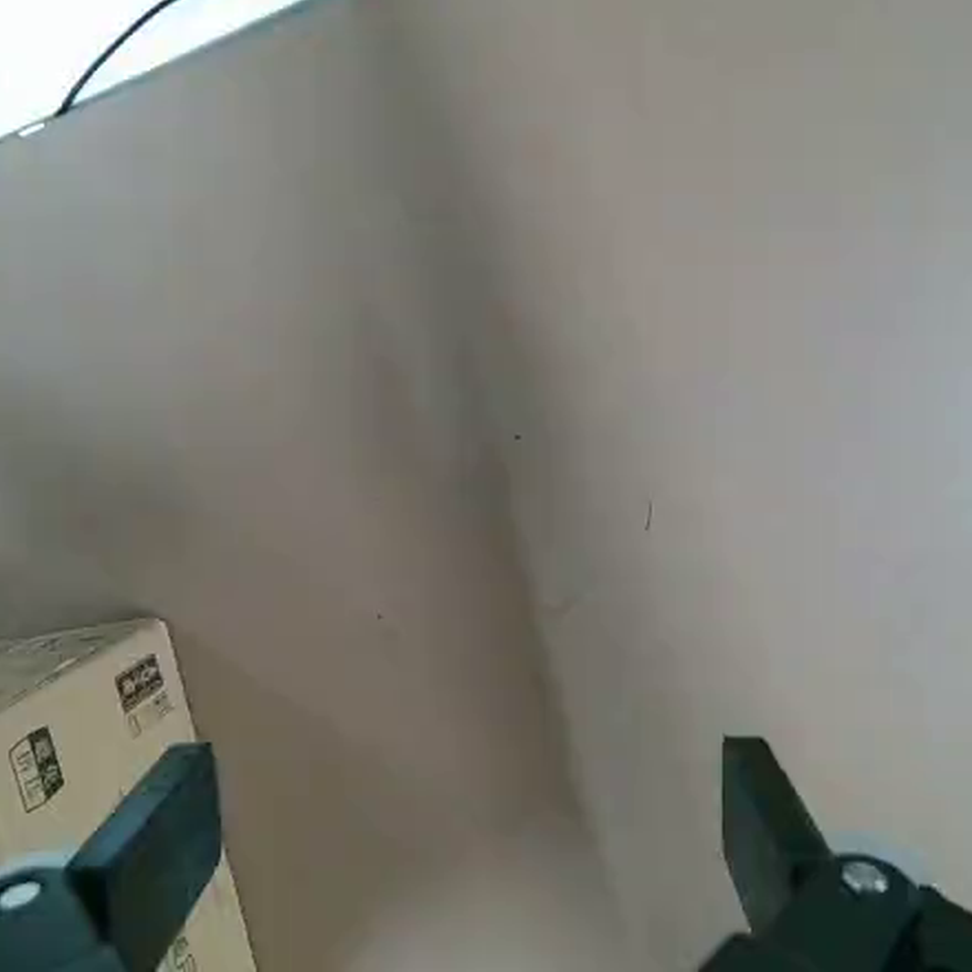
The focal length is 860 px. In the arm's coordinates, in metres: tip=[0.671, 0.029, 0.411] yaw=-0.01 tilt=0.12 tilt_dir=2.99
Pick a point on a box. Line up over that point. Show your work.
Box: pixel (25, 743)
Going straight down, the gripper lands at: (584, 469)
Offset right in the picture ≈ -0.284 m
Offset up in the picture ≈ -0.128 m
Picture right, in the arm's axes = (cos(yaw), sin(yaw)) = (cos(-0.01), sin(-0.01)) = (1.000, -0.010)
Picture up, in the arm's axes = (-sin(yaw), cos(yaw)) = (0.010, 1.000)
Move = offset right × picture right + offset up × picture up = -0.284 × (1.000, -0.010) + (-0.128) × (0.010, 1.000) = (-0.285, -0.125) m
Target = tip + move = (0.671, 0.029) + (-0.285, -0.125) = (0.386, -0.096) m
Distance to move = √((-0.285)² + (-0.125)²) = 0.311 m
Already lined up (within 0.02 m)? 0.311 ≥ 0.02, so no
